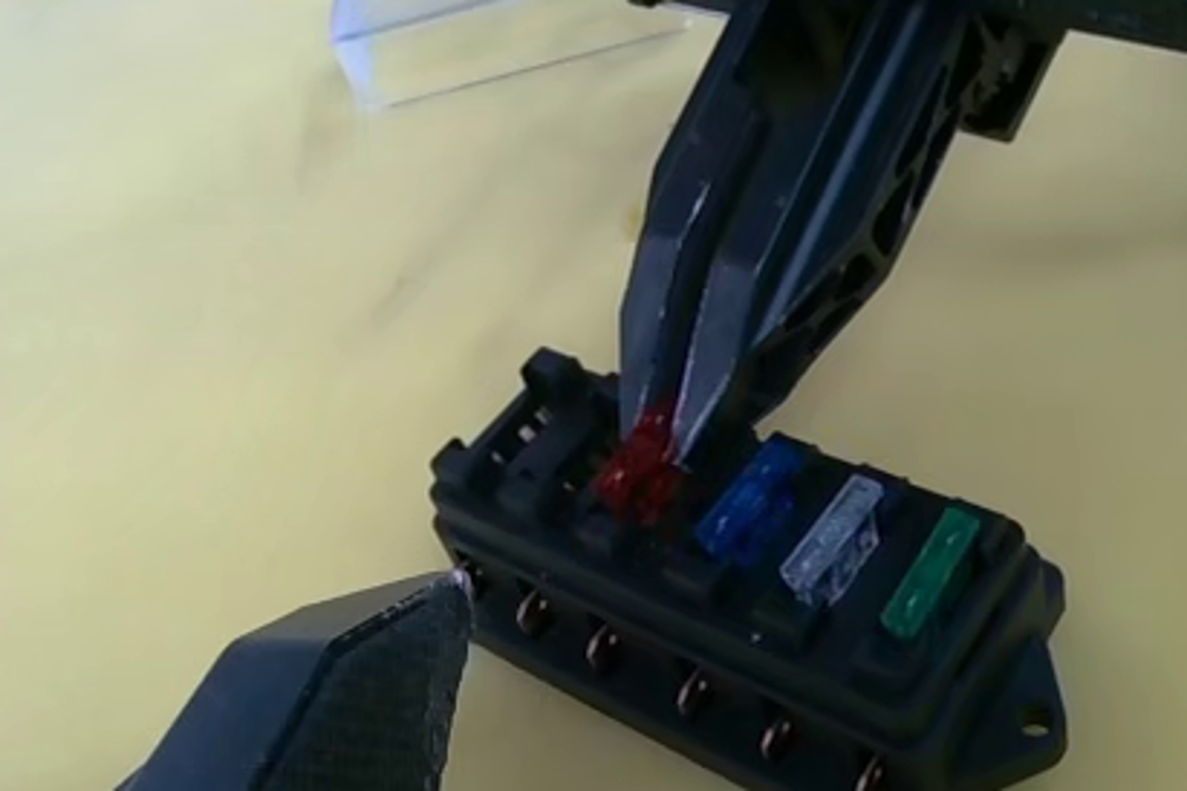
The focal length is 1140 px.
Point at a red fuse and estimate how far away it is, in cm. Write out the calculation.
Position in the image: (642, 477)
Opposite edges: (618, 516), (672, 427)
Span in pixels = sqrt((672 - 618)^2 + (516 - 427)^2) = 104 px
Physical span ≈ 1.5 cm
Depth = focal length * physical span / span in pixels = 1140 * 1.5 / 104 = 16.4 cm
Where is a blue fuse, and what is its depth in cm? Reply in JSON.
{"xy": [752, 512], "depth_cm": 15.3}
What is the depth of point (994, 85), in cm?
17.5
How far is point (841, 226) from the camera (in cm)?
15.4
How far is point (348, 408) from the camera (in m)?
0.242
